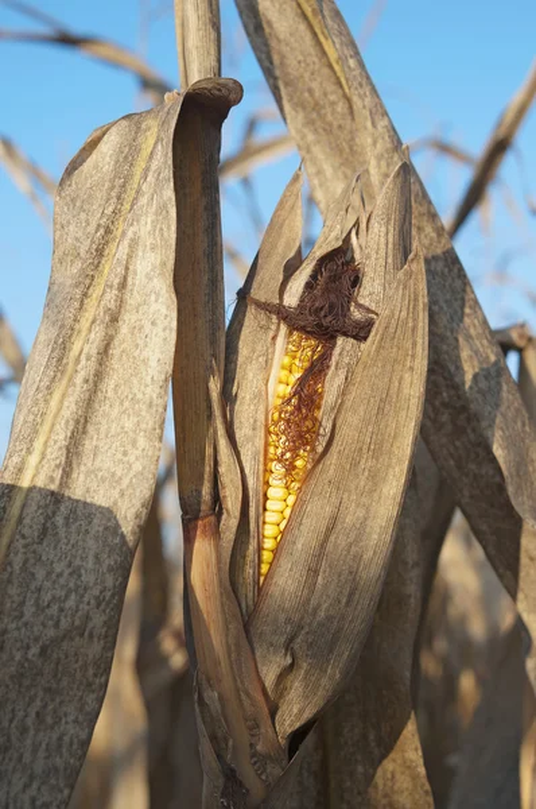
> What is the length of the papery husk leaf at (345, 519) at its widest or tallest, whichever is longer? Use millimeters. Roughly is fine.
around 228mm
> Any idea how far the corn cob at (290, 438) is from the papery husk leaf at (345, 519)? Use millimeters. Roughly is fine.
around 48mm
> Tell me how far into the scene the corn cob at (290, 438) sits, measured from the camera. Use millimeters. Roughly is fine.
around 663mm
